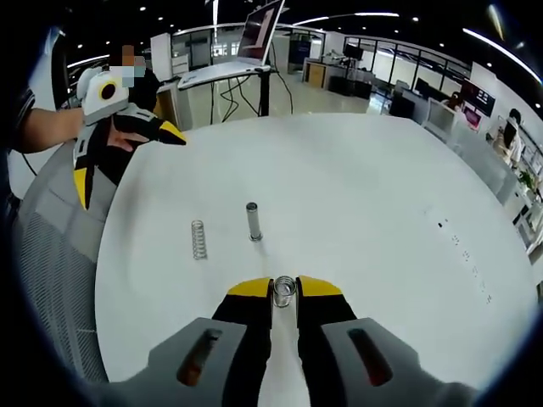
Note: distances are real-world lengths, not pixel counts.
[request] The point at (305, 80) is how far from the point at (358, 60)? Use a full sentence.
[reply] A string stretched from the point at (358, 60) to the point at (305, 80) would measure 5.5 feet.
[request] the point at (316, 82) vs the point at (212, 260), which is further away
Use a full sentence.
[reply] When the point at (316, 82) and the point at (212, 260) are compared by camera distance, the farther is the point at (316, 82).
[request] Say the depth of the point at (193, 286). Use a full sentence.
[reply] The estimated depth of the point at (193, 286) from the camera is 0.5 feet.
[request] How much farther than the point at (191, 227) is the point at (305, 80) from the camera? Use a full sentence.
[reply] Seen from the camera, the point at (305, 80) lies further off than the point at (191, 227) by about 12.6 feet.
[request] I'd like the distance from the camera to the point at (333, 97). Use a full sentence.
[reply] The point at (333, 97) is at a depth of 11.7 feet.
